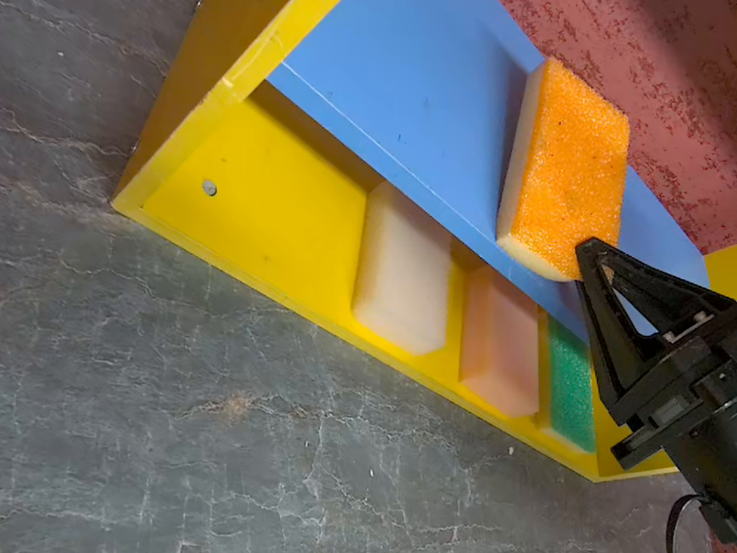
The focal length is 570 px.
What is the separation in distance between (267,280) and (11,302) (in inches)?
5.33

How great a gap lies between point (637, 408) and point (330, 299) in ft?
0.661

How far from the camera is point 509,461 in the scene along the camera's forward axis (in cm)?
49.0

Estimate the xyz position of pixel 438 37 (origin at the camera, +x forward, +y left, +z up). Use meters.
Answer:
(0.326, -0.040, 0.124)

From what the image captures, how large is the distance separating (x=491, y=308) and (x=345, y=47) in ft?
0.876

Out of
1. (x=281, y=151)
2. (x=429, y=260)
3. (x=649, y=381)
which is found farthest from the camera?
(x=429, y=260)

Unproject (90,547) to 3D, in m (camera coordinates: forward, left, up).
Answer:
(0.259, 0.123, -0.113)

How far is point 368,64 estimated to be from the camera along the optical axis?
269 millimetres

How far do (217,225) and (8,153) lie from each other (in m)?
0.106

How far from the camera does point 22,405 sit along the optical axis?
259 millimetres

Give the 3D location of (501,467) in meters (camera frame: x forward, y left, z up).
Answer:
(0.480, -0.114, -0.152)

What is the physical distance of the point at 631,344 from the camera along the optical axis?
269mm

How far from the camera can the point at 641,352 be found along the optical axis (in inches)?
10.58

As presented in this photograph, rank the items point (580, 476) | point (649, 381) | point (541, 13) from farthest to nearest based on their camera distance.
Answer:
point (580, 476) → point (541, 13) → point (649, 381)

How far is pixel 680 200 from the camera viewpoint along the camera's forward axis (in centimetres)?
66.0

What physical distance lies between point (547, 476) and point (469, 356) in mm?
154

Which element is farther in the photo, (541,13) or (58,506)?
(541,13)

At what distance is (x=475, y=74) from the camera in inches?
13.54

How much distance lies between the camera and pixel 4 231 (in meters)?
0.278

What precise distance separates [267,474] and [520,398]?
225 millimetres

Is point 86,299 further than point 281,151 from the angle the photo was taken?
No

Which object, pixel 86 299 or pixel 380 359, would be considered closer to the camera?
pixel 86 299

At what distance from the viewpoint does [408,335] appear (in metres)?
0.404
